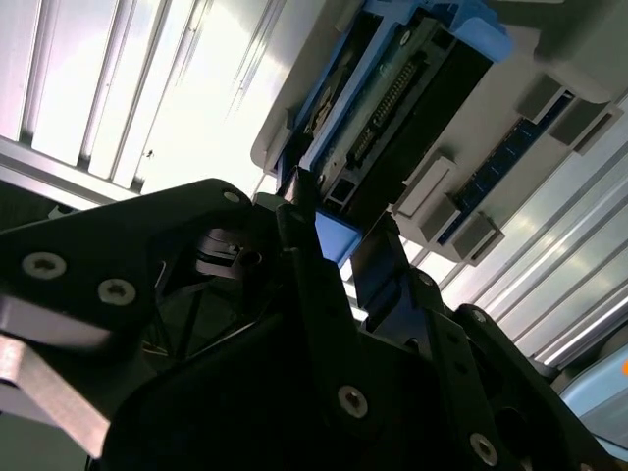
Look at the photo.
[INFO] depth at the spot at 402,290: 11.9 cm
[INFO] the spot at 131,269 distance from viewpoint: 7.5 cm
[INFO] camera range gap the spot at 462,225 over the spot at 377,243: 14.5 cm
[INFO] the spot at 513,395 or the spot at 552,137 farther away: the spot at 552,137
[INFO] depth to the spot at 556,124: 27.5 cm
